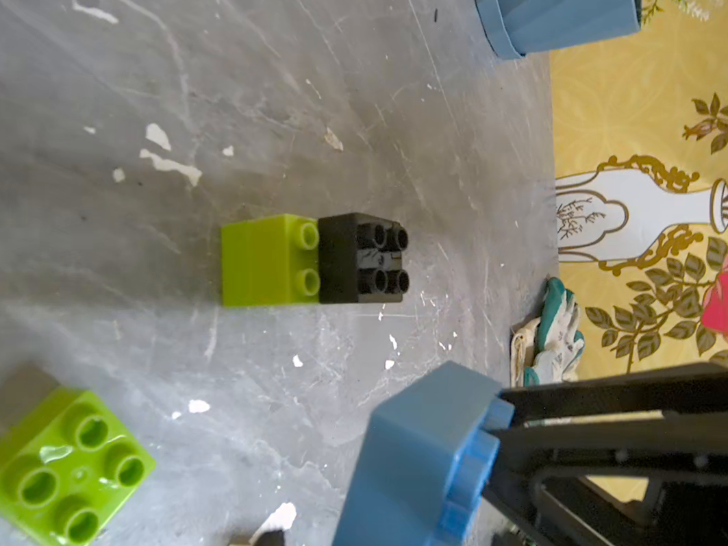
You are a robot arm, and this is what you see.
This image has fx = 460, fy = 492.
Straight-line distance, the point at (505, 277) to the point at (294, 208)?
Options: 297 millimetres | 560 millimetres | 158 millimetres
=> 297 millimetres
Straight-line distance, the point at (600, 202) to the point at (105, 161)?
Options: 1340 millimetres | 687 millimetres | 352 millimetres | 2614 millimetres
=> 687 millimetres
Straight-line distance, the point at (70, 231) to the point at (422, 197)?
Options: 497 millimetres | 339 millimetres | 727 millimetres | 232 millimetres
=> 232 millimetres
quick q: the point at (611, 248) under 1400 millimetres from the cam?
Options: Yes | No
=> Yes
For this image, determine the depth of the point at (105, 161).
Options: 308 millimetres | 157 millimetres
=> 157 millimetres
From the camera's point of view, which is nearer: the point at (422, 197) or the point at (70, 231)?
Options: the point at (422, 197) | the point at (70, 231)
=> the point at (70, 231)
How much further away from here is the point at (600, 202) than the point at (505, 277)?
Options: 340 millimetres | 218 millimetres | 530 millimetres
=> 218 millimetres
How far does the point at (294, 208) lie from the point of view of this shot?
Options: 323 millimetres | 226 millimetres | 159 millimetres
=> 226 millimetres
